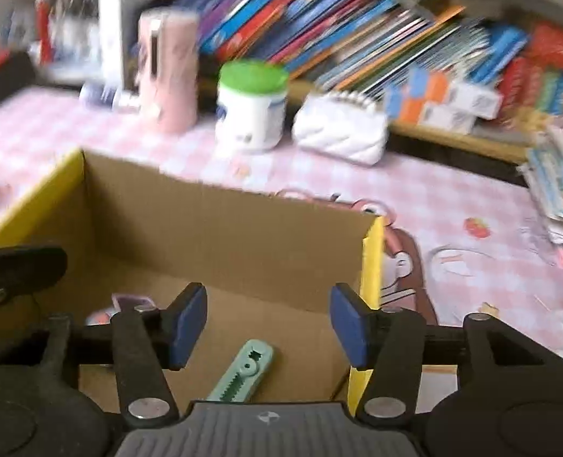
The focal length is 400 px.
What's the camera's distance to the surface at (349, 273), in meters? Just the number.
0.304

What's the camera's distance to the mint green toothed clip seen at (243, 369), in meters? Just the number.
0.281

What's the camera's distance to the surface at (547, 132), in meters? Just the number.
0.492

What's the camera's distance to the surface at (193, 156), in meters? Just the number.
0.507

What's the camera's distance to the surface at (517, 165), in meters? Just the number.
0.583

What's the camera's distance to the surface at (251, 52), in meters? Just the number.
0.609

